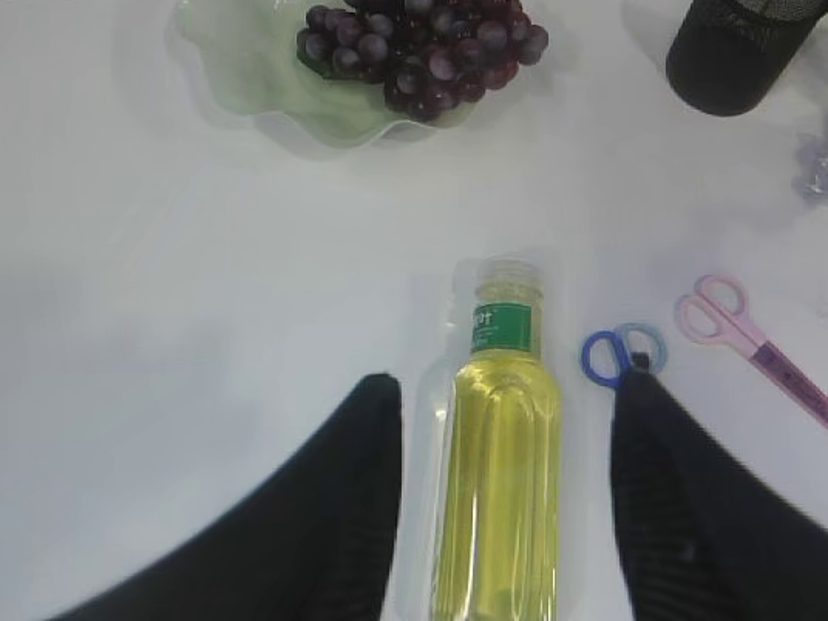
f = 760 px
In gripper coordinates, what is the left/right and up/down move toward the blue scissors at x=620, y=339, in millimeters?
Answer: right by 73, down by 163
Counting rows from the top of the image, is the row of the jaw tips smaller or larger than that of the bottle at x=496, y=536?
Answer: smaller
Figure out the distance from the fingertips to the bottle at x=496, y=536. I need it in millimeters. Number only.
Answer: 304
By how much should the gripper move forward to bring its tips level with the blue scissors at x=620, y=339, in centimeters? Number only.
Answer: 32
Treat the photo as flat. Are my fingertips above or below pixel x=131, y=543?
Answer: above
